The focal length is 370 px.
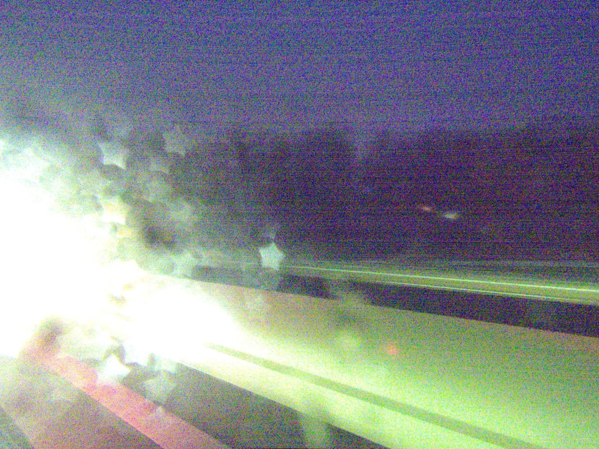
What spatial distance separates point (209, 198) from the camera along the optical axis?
7560 cm

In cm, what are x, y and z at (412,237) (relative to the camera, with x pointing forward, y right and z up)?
(3579, 1070, -116)

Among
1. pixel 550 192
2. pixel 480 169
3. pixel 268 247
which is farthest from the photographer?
pixel 268 247

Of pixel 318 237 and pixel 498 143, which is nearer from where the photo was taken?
pixel 498 143

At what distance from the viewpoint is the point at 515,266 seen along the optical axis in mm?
25489

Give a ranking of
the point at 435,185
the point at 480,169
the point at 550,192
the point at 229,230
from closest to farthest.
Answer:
the point at 550,192 → the point at 480,169 → the point at 435,185 → the point at 229,230

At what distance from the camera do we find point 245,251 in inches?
1853

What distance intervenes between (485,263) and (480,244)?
9.30 ft

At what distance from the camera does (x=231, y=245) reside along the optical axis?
167 feet

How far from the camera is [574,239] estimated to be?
90.3ft

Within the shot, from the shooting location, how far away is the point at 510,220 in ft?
113

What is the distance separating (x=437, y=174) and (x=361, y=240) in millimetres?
10364

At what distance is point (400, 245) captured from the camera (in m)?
36.2

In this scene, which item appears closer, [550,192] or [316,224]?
[550,192]

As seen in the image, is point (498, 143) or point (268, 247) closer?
point (498, 143)

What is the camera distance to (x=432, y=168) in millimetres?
40887

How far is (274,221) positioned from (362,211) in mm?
13460

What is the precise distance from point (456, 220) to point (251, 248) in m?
24.1

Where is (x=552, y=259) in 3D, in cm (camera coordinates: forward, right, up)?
(2426, 1601, -219)

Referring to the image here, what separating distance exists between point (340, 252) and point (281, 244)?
899 centimetres

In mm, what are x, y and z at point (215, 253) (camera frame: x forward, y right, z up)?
(50325, -11491, -3810)

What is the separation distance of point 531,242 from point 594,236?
380cm

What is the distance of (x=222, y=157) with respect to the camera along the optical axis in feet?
238
